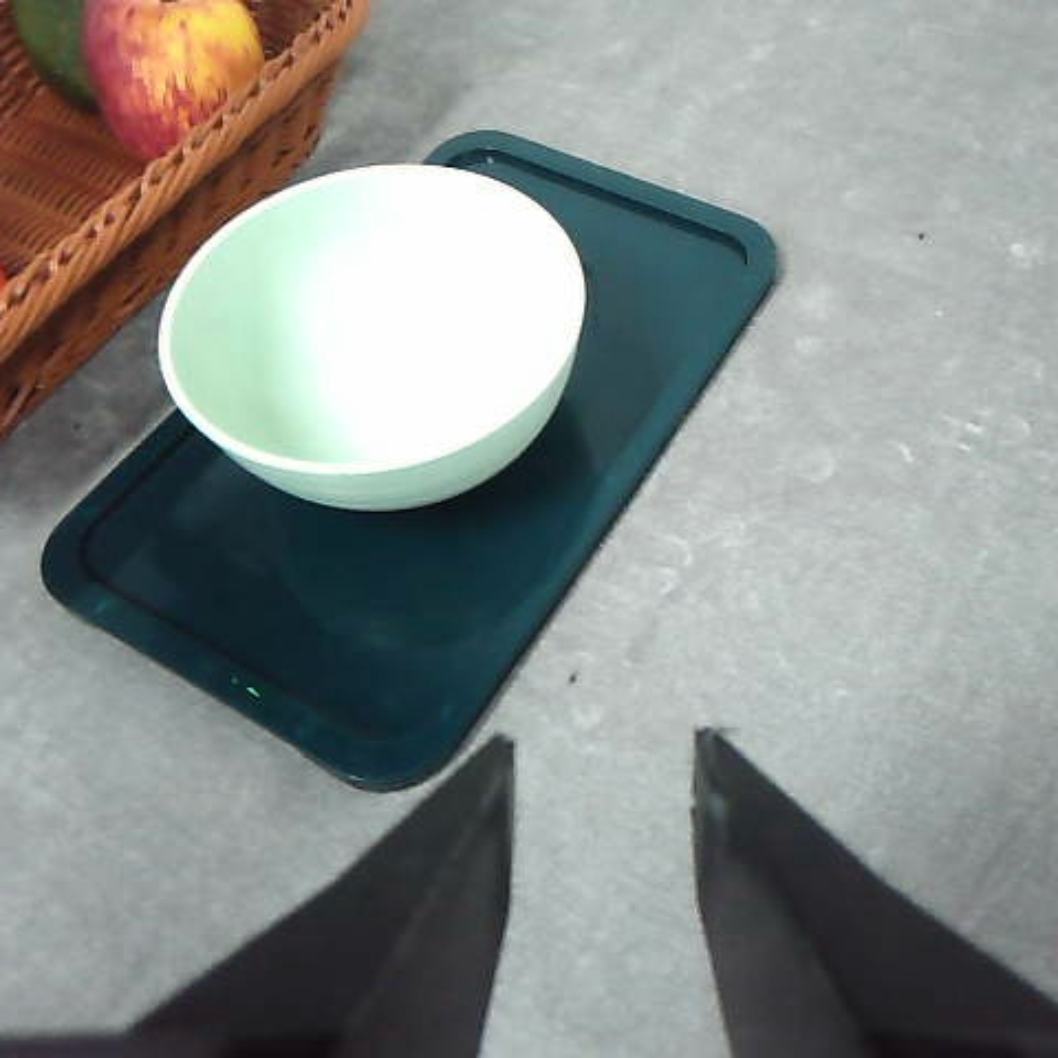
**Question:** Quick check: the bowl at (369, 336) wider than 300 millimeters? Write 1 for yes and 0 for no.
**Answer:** 0

